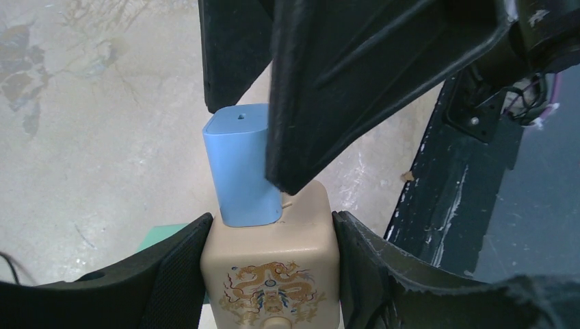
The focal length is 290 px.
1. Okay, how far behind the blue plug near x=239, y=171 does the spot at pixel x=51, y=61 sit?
18.1 cm
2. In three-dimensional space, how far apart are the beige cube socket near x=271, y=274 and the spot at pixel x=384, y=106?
7.4 cm
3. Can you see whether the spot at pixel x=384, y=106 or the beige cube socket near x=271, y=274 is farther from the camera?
the beige cube socket near x=271, y=274
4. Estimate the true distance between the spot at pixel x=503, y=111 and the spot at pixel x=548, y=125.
7.3 cm
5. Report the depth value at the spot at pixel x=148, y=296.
7.2 cm
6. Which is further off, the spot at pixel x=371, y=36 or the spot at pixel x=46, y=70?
the spot at pixel x=46, y=70
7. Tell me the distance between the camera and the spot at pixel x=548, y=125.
40.0 cm
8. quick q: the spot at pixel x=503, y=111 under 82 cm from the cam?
yes
